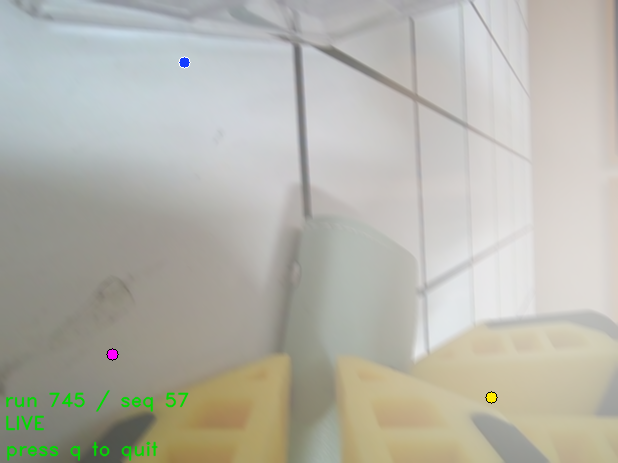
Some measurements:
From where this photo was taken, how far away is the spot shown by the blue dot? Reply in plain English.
The range from the camera to the spot shown by the blue dot is 3.3 inches.
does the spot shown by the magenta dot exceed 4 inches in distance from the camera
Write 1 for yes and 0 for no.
0
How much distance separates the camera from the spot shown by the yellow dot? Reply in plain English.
The estimated depth of the spot shown by the yellow dot from the camera is 4.8 inches.
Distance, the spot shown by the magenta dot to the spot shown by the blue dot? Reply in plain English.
The spot shown by the magenta dot and the spot shown by the blue dot are 2.5 inches apart.
